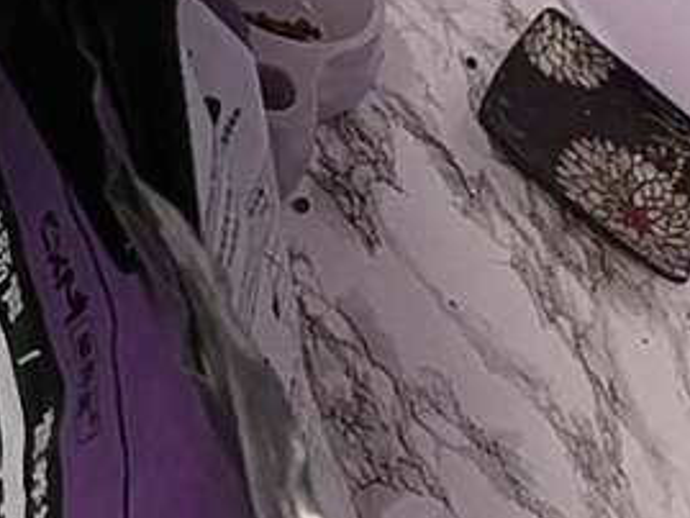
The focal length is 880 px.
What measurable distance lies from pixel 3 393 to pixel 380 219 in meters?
0.397

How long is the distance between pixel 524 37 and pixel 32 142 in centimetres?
57.8

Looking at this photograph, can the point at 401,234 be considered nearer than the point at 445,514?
No

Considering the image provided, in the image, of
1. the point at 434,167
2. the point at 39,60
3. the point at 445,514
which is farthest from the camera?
the point at 434,167

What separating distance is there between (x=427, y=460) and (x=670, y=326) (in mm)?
239

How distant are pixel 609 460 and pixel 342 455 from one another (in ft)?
0.587

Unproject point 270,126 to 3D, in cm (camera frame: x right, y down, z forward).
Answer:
(-3.9, -7.0, 46.6)

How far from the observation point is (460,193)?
1.885 feet

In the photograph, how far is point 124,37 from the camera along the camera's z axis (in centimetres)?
9.2

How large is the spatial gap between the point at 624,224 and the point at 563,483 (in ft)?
0.684

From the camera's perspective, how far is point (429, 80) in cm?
62.3

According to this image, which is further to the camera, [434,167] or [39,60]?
[434,167]

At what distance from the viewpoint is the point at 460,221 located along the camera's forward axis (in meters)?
0.560

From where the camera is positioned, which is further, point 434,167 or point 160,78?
point 434,167

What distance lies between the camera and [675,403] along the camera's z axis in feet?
1.843

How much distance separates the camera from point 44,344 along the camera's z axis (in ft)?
0.446

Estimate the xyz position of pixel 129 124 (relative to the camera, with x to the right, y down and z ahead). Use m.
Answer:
(-0.024, -0.015, 0.098)

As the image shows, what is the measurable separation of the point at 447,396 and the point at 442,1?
0.344 metres

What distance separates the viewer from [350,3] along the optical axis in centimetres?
57.7

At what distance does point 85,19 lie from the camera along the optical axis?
93mm

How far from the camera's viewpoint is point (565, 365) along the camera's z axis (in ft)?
1.755

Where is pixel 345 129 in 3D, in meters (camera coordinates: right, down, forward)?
(0.001, -0.082, 0.561)

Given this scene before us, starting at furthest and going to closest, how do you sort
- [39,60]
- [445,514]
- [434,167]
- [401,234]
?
[434,167] > [401,234] > [445,514] > [39,60]
